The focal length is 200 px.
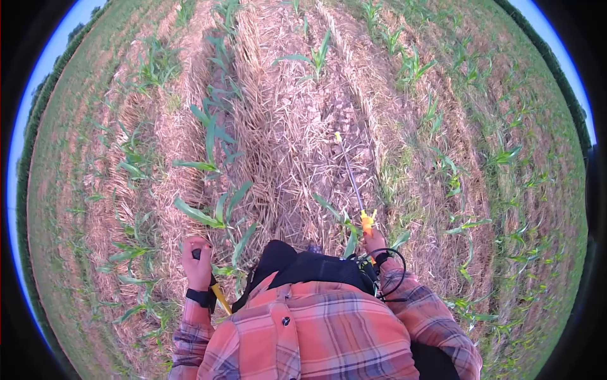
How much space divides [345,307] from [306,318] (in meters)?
0.054

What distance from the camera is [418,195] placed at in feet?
3.959

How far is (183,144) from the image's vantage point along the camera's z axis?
4.260 ft

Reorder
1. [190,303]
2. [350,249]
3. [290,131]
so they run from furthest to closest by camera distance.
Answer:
[290,131] > [350,249] > [190,303]

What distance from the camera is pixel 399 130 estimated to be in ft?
4.122

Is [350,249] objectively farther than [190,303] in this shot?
Yes

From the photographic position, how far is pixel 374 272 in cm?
50.6

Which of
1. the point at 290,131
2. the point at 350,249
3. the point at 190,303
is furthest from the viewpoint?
the point at 290,131

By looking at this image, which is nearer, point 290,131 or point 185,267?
point 185,267

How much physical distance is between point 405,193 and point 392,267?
92.0 cm

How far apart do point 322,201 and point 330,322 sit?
82.1cm

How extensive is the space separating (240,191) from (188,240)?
657mm

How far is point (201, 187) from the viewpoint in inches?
46.89

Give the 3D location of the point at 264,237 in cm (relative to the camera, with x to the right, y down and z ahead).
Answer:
(-25.4, 26.9, 118.9)

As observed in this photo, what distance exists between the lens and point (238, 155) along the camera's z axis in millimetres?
1185

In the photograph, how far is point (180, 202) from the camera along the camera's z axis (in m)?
0.805

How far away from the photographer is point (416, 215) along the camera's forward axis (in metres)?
1.180

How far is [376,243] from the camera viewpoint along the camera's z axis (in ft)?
1.839

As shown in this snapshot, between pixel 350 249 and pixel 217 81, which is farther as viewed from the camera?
pixel 217 81

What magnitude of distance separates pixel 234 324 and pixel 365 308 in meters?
0.180

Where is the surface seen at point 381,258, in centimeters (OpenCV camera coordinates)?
(22.0, 18.3, 50.8)

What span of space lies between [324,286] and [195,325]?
27.5 cm

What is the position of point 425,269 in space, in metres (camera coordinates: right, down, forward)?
(0.865, 0.533, 1.122)
